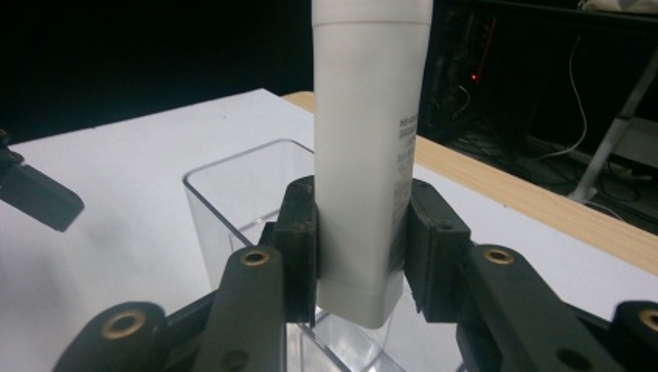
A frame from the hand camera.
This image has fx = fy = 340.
**How far away from the viewer does the point at (573, 158) sit, in cm? Answer in a sentence.**
The point at (573, 158) sits about 171.3 cm away.

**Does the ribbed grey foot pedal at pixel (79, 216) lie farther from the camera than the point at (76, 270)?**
I'd need a view that shows the ribbed grey foot pedal, and this one doesn't.

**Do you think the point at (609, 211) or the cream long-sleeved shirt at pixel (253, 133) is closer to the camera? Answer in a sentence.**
I'd need a view that shows the cream long-sleeved shirt, and this one doesn't.

**what is distance of the organizer at pixel (233, 192) to the camera
(in cm) Tell me briefly.**
Approximately 17.5 cm.

